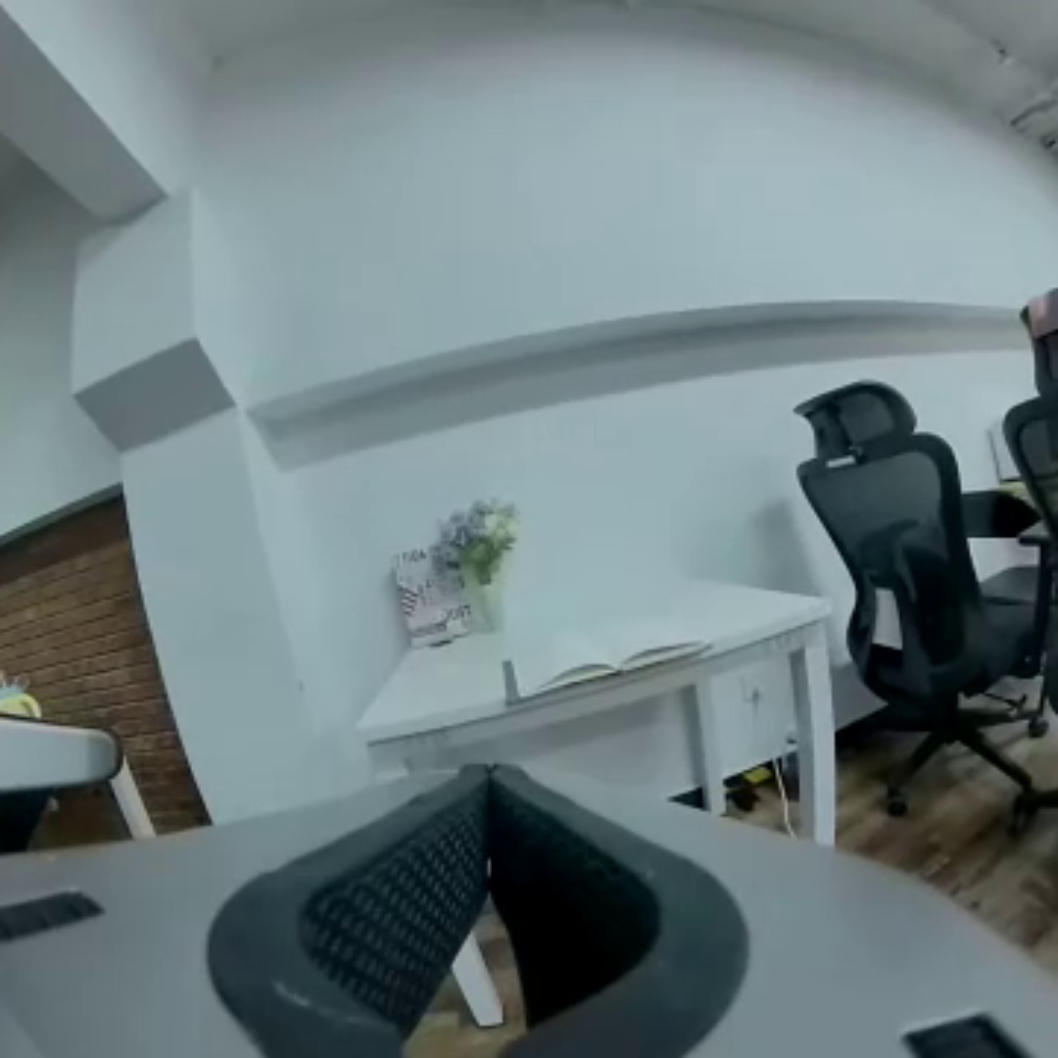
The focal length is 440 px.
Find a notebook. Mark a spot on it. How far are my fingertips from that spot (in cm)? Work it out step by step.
Where the fingertips would meet: pixel (459, 760), depth ~ 10.7 cm
Notebook: pixel (562, 668), depth ~ 66.1 cm
Forward = object depth - fingertip depth = 66.1 - 10.7 = 55.4 cm
Right of the fingertips ~ 12.2 cm
Down from the fingertips ~ 12.6 cm
Distance = sqrt(forward**2 + right**2 + down**2) = sqrt(55.4**2 + 12.2**2 + 12.6**2) = 58.1 cm
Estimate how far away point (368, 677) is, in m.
1.208
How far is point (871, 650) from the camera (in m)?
0.982
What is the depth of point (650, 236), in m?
1.086
